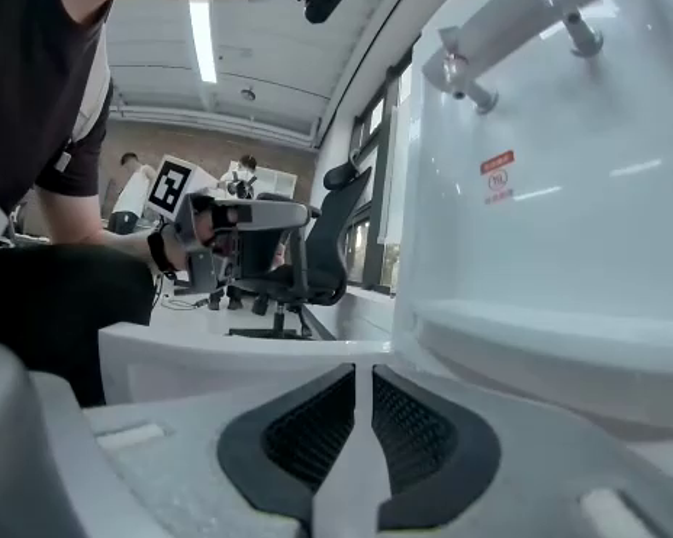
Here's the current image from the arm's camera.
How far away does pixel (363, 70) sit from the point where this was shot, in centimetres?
162.1 centimetres
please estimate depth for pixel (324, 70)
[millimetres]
1883 millimetres
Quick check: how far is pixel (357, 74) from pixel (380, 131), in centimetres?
70.4 centimetres
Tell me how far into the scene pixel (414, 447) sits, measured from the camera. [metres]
0.070 metres
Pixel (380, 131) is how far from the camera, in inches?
67.0 inches
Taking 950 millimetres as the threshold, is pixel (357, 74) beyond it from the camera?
yes
